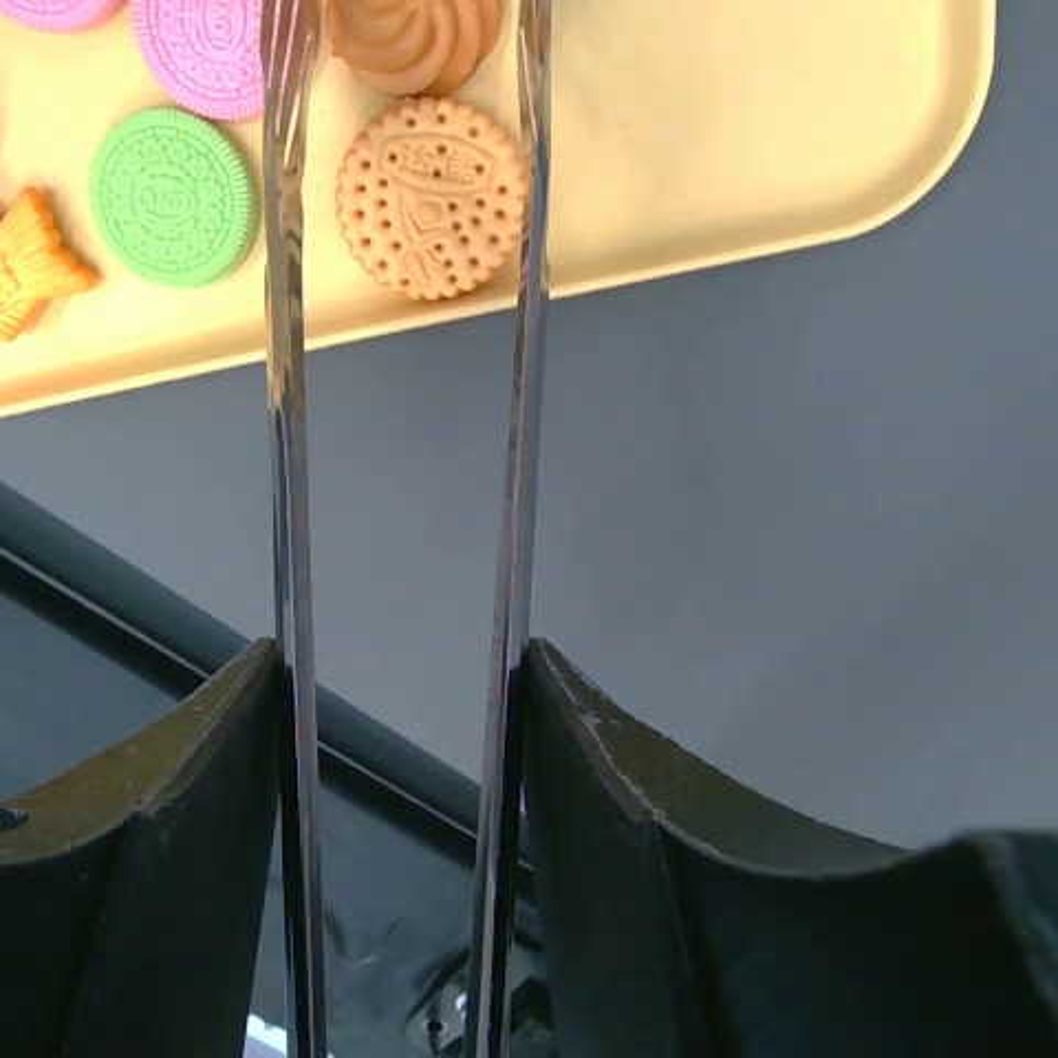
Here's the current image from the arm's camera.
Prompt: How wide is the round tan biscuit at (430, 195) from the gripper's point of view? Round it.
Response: 0.05 meters

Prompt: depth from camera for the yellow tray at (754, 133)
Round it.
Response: 0.21 meters

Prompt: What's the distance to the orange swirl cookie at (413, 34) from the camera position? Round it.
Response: 0.20 meters

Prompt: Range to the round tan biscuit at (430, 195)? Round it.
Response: 0.21 meters

